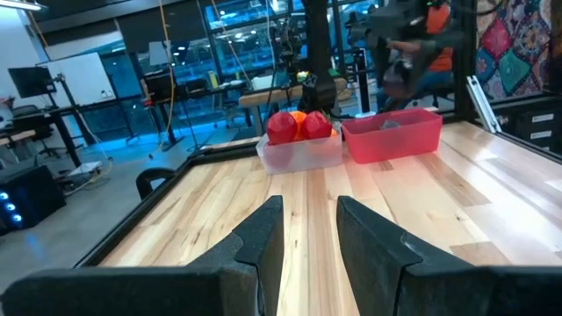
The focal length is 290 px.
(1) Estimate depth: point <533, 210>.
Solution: Roughly 35.3 centimeters.
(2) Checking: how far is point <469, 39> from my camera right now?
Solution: Roughly 63.5 centimeters.
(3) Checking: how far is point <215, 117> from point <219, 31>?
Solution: Roughly 106.9 centimeters.
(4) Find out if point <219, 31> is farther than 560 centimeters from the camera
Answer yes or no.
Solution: No.
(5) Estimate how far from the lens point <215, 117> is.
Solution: Roughly 376.8 centimeters.
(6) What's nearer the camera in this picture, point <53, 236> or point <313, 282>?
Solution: Point <313, 282>.
